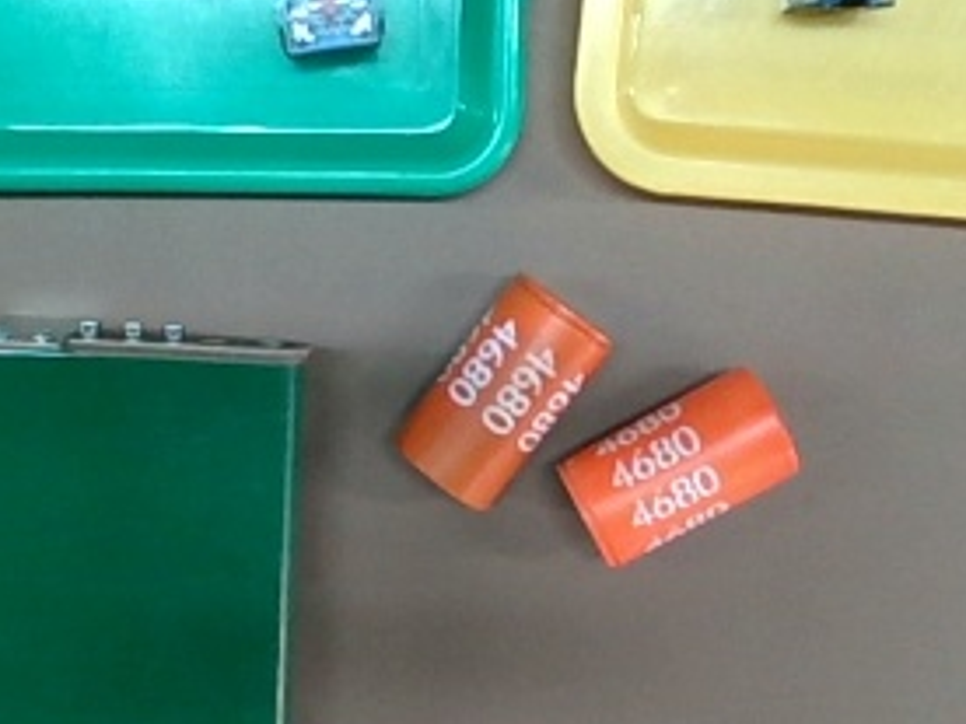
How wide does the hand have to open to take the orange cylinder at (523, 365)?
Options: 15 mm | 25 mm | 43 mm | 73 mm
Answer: 43 mm
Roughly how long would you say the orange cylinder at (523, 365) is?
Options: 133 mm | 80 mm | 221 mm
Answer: 80 mm
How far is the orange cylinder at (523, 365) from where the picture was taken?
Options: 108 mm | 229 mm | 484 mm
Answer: 484 mm
